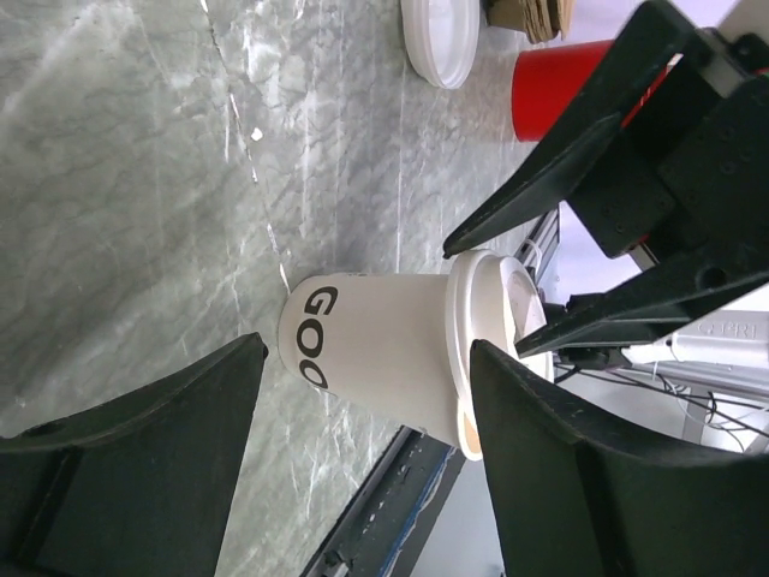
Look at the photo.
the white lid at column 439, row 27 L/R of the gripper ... Right.
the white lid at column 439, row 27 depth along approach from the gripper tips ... 288 millimeters.
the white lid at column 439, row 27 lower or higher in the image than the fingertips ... Higher.
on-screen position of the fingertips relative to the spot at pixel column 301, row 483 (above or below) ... Above.
